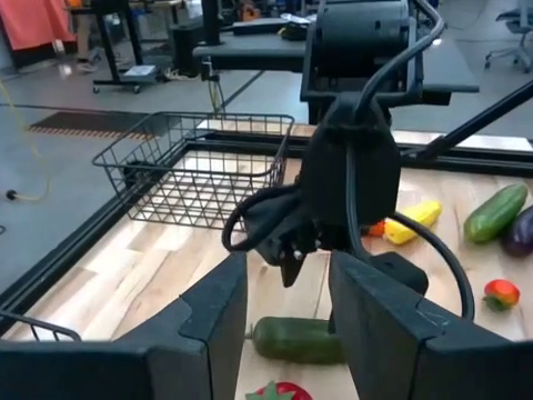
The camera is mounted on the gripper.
Q: From fingertips to the tomato @ (501, 299), what's the distance, in millimetres? Digits only.
A: 411
